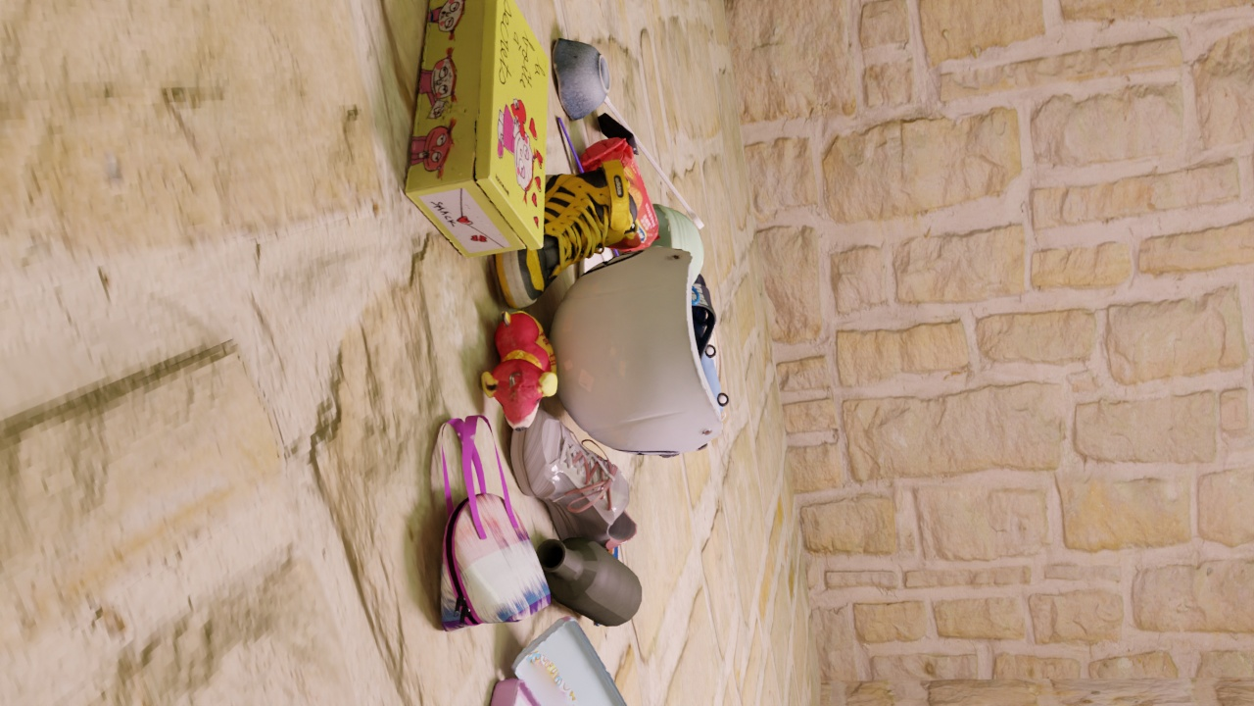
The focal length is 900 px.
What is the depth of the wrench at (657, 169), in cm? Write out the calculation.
Edges: (604, 100), (701, 229)
Actual size across the view ≈ 23.3 cm
Size in the image = √((701 - 604)² + (229 - 100)²) = 161 px
Distance from the camera = focal length × actual size / size in the image = 900 × 23.3 / 161 = 130.2 cm
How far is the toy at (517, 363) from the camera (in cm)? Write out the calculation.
Edges: (518, 310), (518, 429)
Actual size across the view ≈ 11.4 cm
Size in the image = 429 - 310 = 119 px
Distance from the camera = focal length × actual size / size in the image = 900 × 11.4 / 119 = 86.2 cm
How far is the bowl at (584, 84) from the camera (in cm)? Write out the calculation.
Edges: (569, 39), (581, 119)
Actual size across the view ≈ 10.6 cm
Size in the image = √((581 - 569)² + (119 - 39)²) = 81 px
Distance from the camera = focal length × actual size / size in the image = 900 × 10.6 / 81 = 117.8 cm
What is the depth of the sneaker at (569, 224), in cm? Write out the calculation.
Edges: (497, 279), (644, 194)
Actual size across the view ≈ 18.0 cm
Size in the image = √((644 - 497)² + (279 - 194)²) = 170 px
Distance from the camera = focal length × actual size / size in the image = 900 × 18.0 / 170 = 95.3 cm
